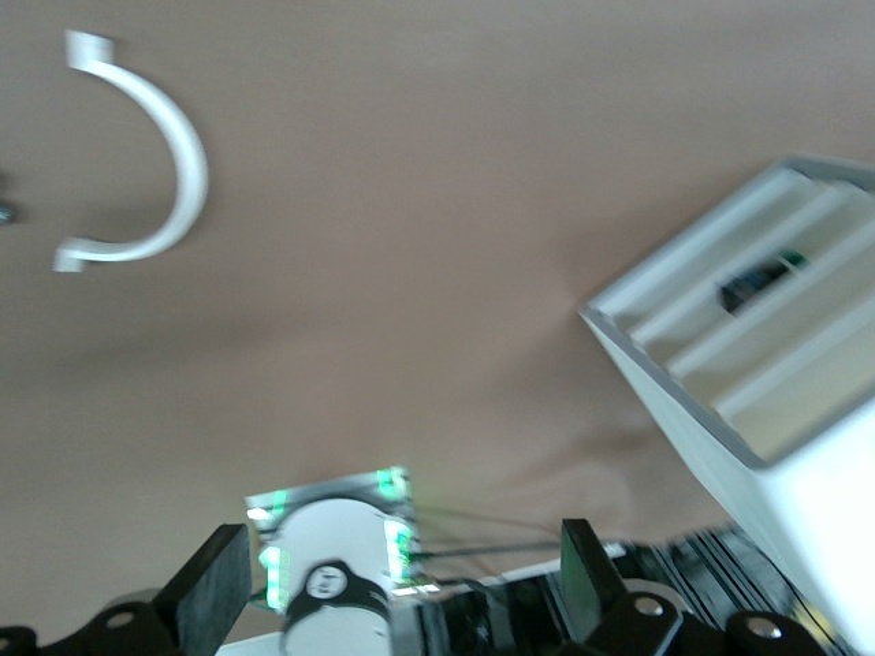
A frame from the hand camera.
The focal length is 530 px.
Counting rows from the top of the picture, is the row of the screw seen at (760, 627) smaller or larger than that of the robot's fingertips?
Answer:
larger
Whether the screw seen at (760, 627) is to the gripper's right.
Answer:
yes
